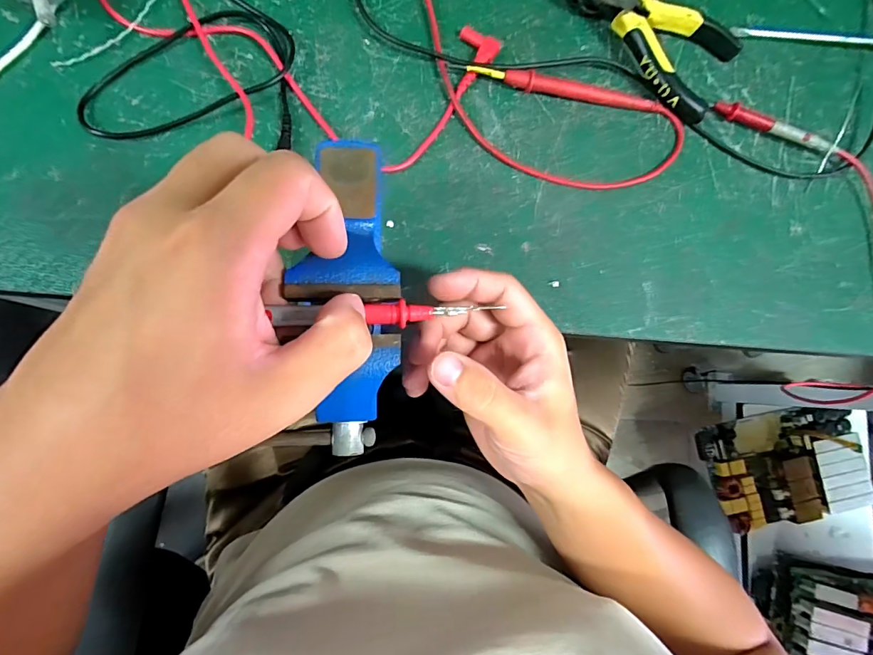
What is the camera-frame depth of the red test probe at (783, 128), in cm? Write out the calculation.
Edge pixels: (713, 105), (840, 150)
Real size parallel to the image plane ≈ 10.5 cm
Size in pixels = √((840 − 713)² + (150 − 105)²) = 135 px
Focal length ≈ 430 px
Distance = focal length × real size ÷ size in pixels = 430 × 10.5 ÷ 135 = 33.4 cm
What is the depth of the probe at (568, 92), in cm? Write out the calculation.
Edge pixels: (466, 70), (661, 104)
Real size parallel to the image plane ≈ 14.6 cm
Size in pixels = √((661 − 466)² + (104 − 70)²) = 198 px
Distance = focal length × real size ÷ size in pixels = 430 × 14.6 ÷ 198 = 31.7 cm
